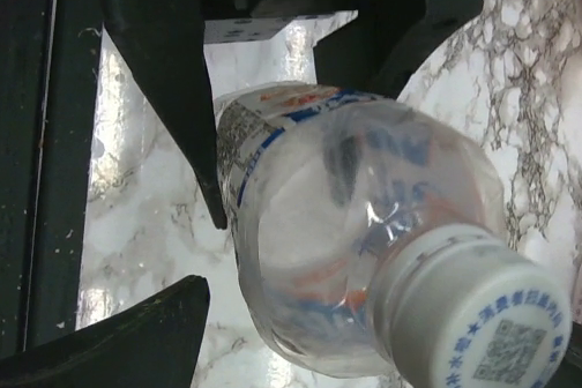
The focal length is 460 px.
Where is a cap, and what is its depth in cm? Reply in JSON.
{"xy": [472, 321], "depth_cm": 6.4}
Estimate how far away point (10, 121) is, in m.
0.33
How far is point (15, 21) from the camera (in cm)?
33.3
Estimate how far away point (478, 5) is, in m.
0.13
